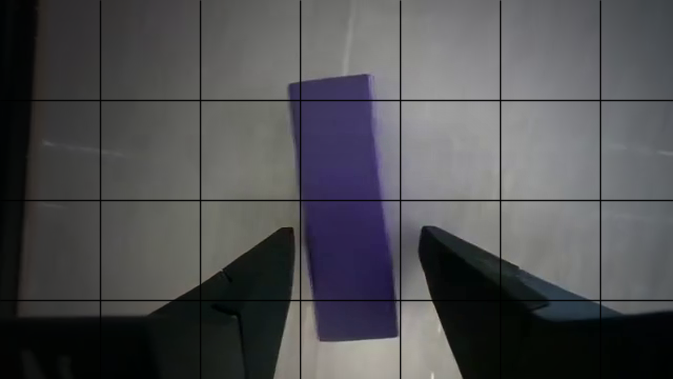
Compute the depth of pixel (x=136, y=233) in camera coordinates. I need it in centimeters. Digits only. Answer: 11
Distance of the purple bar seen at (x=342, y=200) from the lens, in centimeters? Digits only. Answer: 9
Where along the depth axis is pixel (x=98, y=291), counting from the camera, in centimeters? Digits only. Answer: 12
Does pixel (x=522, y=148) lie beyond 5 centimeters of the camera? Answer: Yes
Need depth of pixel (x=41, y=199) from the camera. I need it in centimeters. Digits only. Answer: 12
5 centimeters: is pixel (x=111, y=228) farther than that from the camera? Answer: Yes
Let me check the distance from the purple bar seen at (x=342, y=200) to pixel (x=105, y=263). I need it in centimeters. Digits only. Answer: 9
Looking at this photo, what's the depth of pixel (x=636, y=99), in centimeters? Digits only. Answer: 10
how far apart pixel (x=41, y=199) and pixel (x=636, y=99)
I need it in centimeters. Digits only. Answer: 20
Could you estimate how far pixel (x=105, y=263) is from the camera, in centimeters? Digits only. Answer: 12
